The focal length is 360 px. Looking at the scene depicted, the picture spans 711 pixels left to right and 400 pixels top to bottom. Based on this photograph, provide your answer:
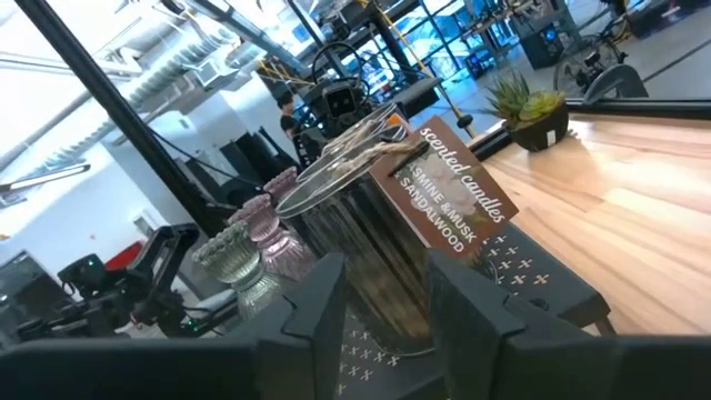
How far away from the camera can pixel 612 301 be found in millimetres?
291

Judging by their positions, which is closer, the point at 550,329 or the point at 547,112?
the point at 550,329

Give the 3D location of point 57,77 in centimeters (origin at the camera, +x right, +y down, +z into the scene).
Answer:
(-269.8, -114.9, 325.8)

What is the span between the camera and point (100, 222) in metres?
4.946

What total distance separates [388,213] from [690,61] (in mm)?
3297

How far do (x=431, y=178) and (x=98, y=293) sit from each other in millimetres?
857

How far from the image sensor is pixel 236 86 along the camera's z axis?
4.316m

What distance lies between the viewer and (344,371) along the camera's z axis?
0.625 ft

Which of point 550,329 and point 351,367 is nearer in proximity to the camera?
point 550,329

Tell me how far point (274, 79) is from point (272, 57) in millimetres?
253

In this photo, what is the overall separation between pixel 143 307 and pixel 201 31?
334.5 centimetres

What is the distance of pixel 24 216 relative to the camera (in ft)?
14.691

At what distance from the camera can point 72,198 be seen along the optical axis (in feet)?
15.856

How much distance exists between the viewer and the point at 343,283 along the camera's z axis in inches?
3.58

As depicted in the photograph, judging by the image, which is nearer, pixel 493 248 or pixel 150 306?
pixel 493 248

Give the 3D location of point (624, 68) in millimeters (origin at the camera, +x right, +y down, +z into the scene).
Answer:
(465, -229, 605)

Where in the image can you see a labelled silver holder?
(372, 222)

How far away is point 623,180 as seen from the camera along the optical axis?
0.414 meters
